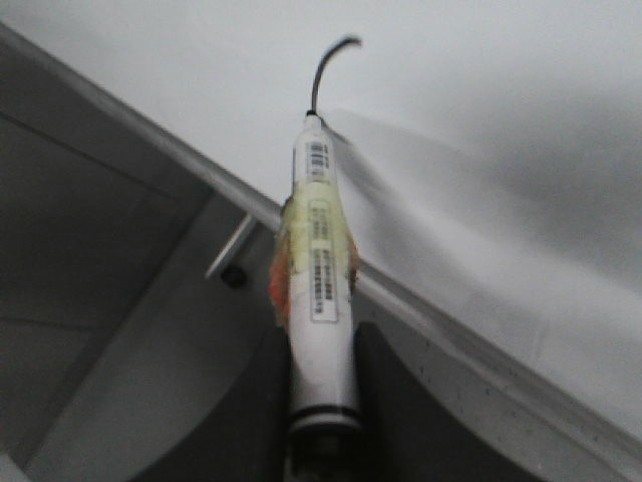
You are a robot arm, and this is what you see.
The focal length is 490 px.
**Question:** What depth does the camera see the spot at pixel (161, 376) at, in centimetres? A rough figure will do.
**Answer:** 125

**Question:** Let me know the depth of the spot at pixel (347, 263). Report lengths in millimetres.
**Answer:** 125

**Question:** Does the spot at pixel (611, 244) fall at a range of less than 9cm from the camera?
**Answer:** no

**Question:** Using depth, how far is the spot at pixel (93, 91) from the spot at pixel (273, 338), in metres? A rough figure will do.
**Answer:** 0.29

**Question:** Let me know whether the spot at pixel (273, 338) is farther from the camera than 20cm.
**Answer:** no

